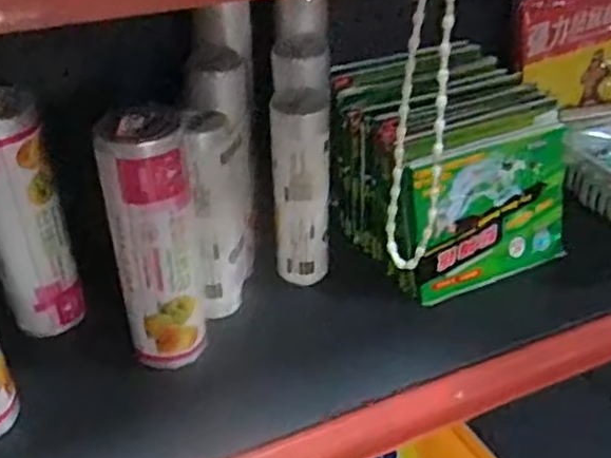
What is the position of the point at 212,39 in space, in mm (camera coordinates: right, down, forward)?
(-73, -148, 553)

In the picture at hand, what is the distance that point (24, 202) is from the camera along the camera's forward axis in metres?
0.509

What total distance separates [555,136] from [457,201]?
0.361 ft

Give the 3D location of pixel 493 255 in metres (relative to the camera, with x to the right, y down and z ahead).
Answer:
(0.165, 0.024, 0.631)

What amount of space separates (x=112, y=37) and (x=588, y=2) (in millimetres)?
473

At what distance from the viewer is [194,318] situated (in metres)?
0.537

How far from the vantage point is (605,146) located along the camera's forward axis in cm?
71.5

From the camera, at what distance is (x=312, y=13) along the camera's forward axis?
58.0 cm

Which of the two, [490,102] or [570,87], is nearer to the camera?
[490,102]

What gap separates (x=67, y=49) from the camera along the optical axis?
0.602 metres

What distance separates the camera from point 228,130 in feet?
1.744

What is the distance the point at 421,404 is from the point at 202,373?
0.263 meters

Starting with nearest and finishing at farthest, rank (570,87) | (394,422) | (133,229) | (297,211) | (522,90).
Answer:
(133,229)
(394,422)
(297,211)
(522,90)
(570,87)

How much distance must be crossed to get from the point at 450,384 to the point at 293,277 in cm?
17.0

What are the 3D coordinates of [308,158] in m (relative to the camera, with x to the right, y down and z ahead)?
(0.002, -0.055, 0.559)

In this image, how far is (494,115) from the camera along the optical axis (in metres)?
0.606

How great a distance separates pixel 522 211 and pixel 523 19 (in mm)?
204

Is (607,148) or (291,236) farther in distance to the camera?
(607,148)

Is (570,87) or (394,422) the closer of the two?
(394,422)

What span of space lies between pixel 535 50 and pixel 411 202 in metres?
0.258

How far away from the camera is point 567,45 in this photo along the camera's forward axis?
0.742 m

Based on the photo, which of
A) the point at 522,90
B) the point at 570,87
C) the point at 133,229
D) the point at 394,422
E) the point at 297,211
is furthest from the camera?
the point at 570,87

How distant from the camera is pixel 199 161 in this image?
526mm
